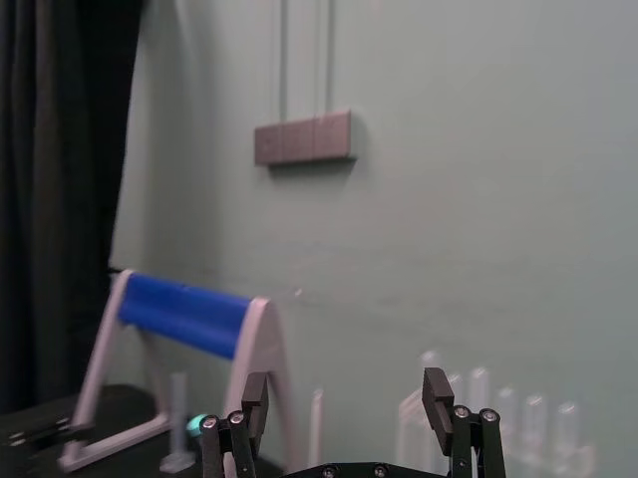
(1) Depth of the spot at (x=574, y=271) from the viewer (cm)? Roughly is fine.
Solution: 57 centimetres
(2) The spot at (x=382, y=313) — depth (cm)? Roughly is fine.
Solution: 76 centimetres
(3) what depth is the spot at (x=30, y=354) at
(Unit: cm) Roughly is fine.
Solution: 92 centimetres
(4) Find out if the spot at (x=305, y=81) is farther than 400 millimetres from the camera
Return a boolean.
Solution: true
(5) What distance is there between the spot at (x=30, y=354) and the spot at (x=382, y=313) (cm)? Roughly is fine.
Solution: 83 centimetres
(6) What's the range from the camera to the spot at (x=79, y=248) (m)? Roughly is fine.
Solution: 0.89 metres
